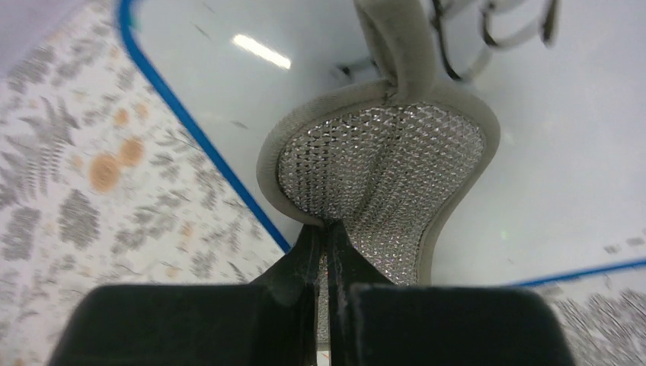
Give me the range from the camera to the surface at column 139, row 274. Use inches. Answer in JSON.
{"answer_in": 12.1}
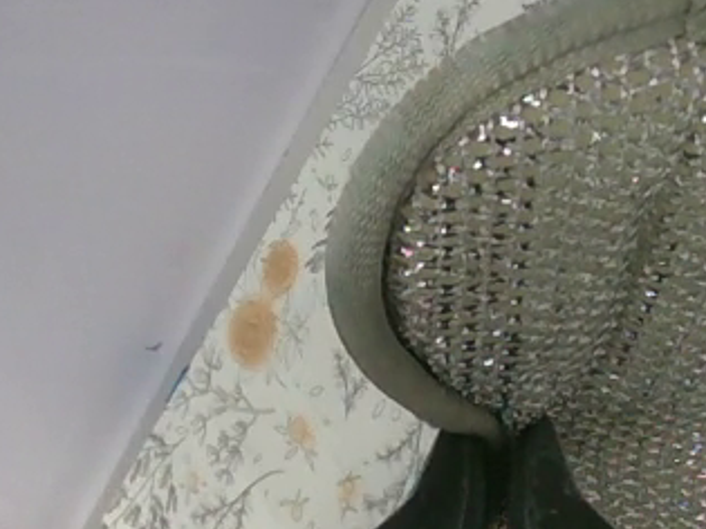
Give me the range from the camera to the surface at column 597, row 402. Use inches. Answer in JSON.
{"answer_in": 5.1}
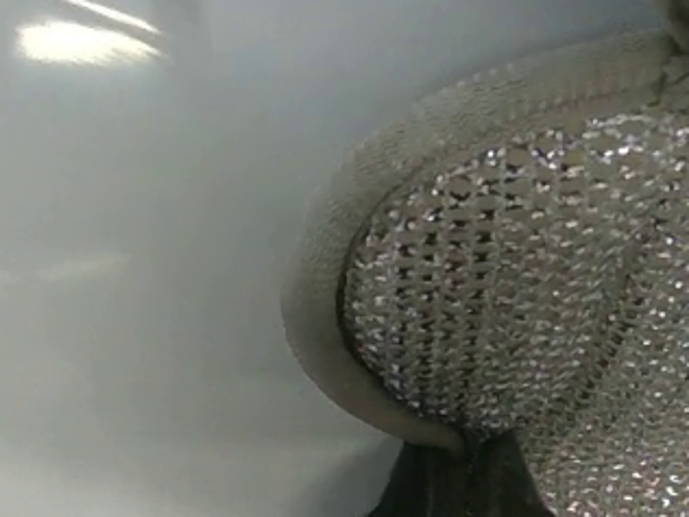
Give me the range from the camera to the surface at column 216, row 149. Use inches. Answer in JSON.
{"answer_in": 4.8}
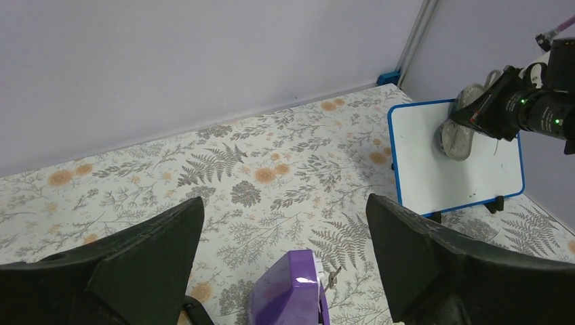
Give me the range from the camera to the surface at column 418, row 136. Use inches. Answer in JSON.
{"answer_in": 20.8}
